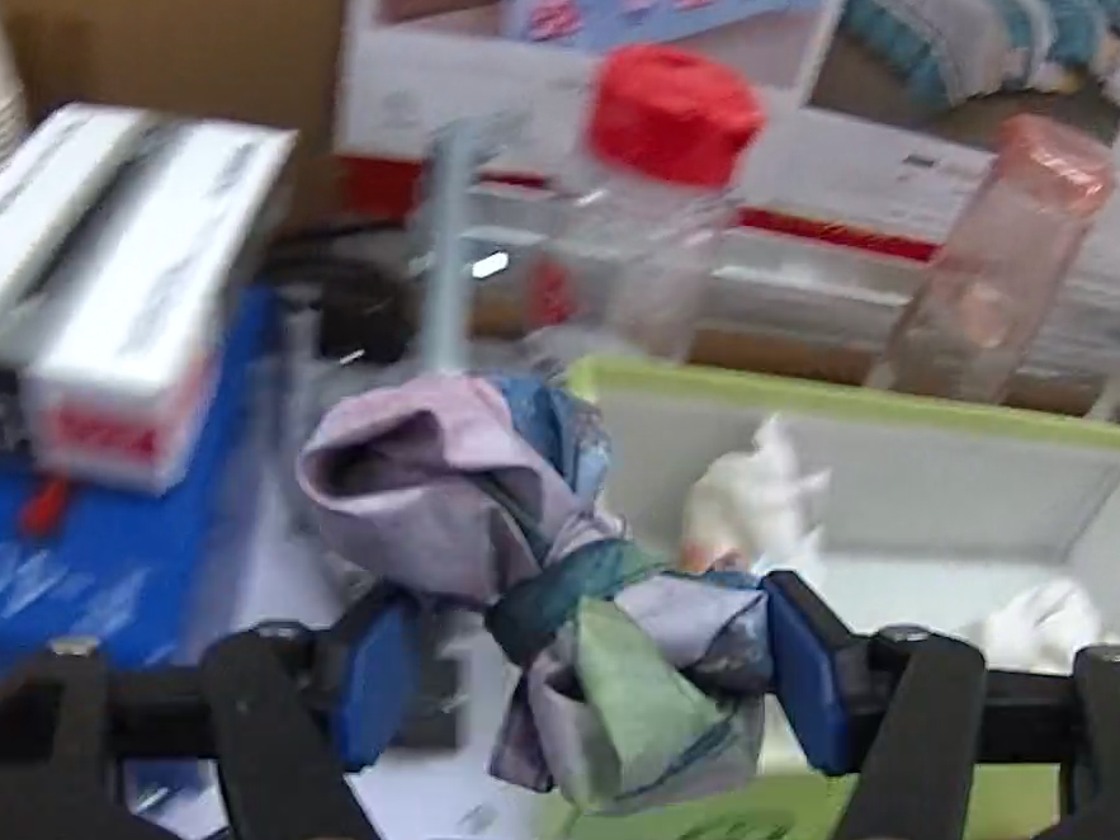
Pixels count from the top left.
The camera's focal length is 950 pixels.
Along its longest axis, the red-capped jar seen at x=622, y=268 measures 11cm.
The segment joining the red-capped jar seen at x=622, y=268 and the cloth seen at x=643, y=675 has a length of 21cm.
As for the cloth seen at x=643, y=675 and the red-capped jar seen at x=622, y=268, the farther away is the red-capped jar.
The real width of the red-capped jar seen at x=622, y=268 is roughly 6cm.
